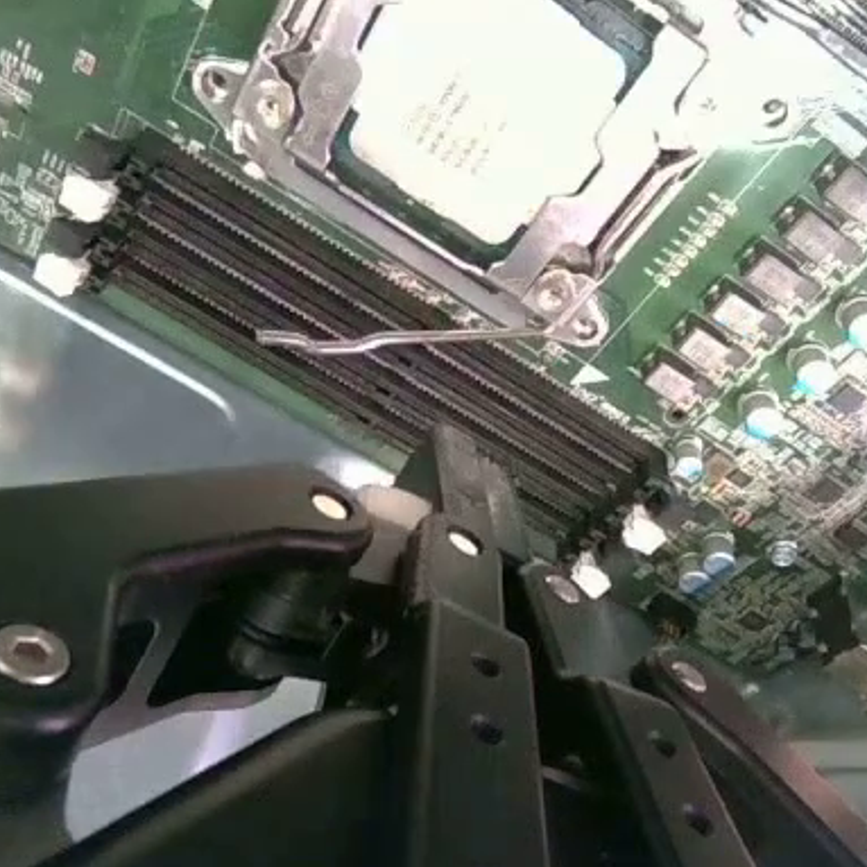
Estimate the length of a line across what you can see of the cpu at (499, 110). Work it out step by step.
True size ≈ 4.9 cm
Edges: (376, 25), (588, 173)
Size in the image = √((588 - 376)² + (173 - 25)²) = 259 px
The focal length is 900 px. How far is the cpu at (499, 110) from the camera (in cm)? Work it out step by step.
Distance = focal length × true size / size in the image = 900 × 4.9 / 259 = 17.0 cm
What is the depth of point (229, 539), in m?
0.099
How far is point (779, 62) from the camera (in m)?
0.164
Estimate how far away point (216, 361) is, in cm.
22.6
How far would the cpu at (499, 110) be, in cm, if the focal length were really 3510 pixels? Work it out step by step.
Distance = focal length × true size / size in the image = 3510 × 4.9 / 259 = 66.4 cm
